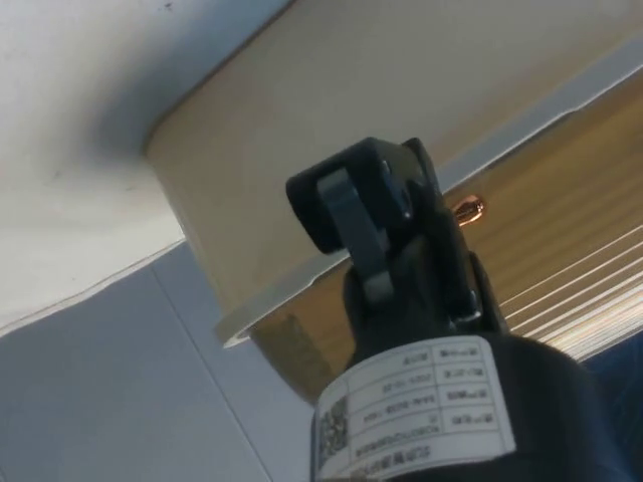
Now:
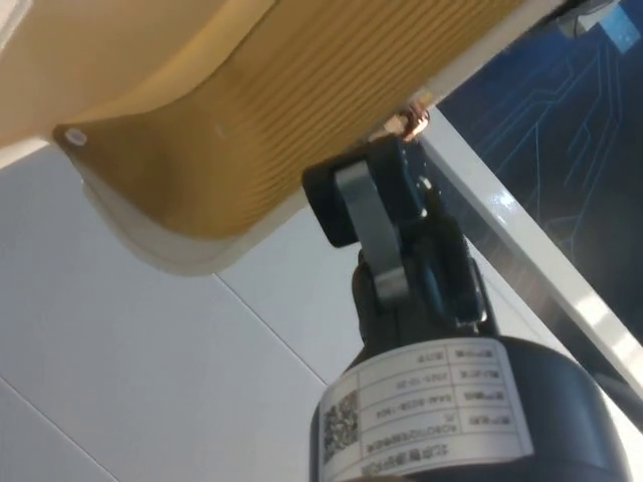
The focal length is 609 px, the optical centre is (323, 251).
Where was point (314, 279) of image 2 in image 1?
out of view
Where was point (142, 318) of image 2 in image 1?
out of view
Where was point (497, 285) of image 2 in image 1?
out of view
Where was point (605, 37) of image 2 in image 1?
out of view
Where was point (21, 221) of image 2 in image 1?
[105, 382]
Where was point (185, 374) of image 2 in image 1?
out of view
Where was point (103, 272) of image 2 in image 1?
[163, 447]
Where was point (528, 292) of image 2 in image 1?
out of view
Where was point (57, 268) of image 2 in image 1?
[122, 434]
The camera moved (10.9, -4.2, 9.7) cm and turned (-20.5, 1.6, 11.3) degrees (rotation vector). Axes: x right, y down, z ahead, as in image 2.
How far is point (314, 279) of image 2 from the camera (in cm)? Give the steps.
Same point in image 1: out of view, so can't triangulate
Estimated depth: about 125.6 cm
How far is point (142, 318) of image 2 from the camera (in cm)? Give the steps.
Same point in image 1: out of view, so can't triangulate
Estimated depth: about 120.5 cm
